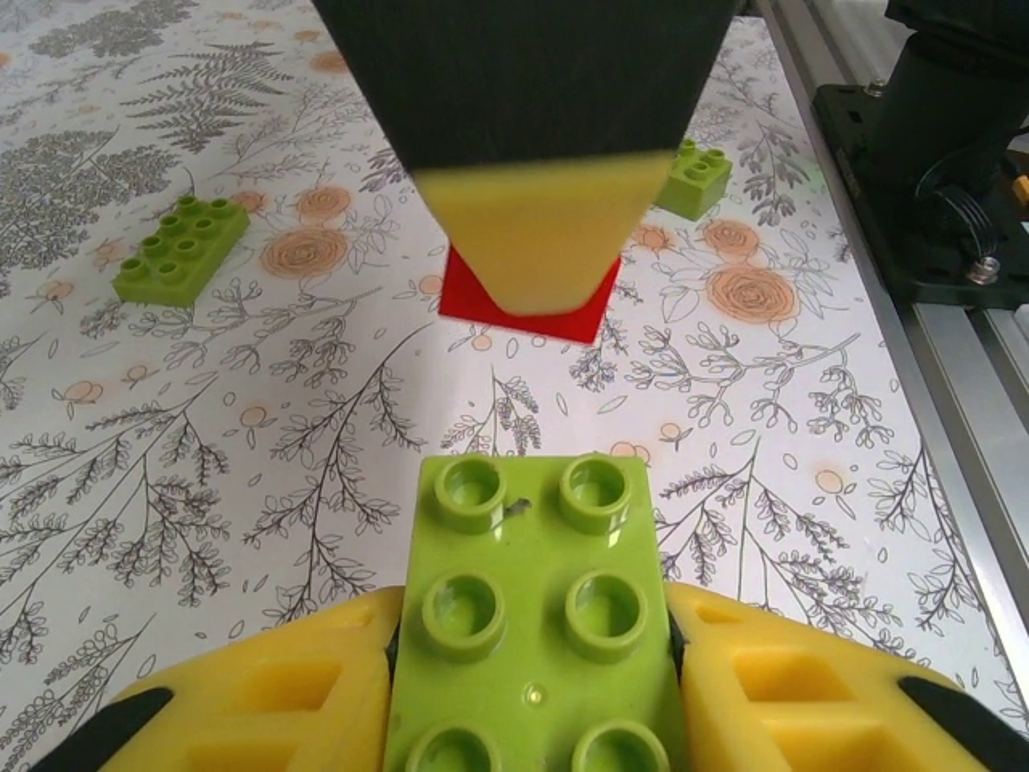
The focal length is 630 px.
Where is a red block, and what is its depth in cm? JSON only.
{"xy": [467, 301], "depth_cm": 12.1}
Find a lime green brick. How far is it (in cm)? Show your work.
Position in the image: (698, 177)
Edge pixels: (682, 215), (711, 149)
Size in the image = sqrt((711 - 682)^2 + (215 - 149)^2) = 72 px
True size ≈ 3.7 cm
Distance = focal length * true size / size in the image = 630 * 3.7 / 72 = 32.4 cm
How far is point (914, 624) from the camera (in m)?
0.18
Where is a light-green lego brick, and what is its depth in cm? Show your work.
Position in the image: (534, 663)
Edge pixels: (402, 613), (666, 613)
Size in the image = 666 - 402 = 264 px
True size ≈ 3.1 cm
Distance = focal length * true size / size in the image = 630 * 3.1 / 264 = 7.4 cm
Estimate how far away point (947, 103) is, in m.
0.28
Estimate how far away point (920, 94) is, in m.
0.29
